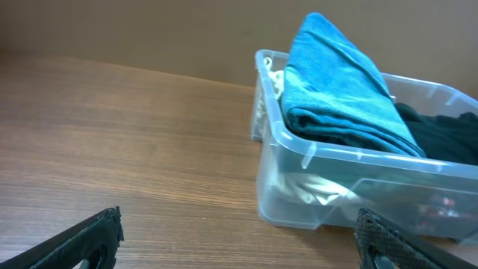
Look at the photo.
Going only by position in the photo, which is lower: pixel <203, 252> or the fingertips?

pixel <203, 252>

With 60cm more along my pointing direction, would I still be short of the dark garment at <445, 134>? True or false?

false

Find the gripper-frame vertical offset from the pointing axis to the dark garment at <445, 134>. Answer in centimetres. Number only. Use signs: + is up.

-7.9

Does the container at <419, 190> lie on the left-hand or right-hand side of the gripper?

right

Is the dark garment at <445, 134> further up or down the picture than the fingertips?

up

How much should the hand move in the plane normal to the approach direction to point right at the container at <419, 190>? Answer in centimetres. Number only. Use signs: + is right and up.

[18.8, -9.0]

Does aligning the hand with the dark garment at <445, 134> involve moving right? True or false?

true

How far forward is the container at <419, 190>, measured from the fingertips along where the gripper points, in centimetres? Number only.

12.9

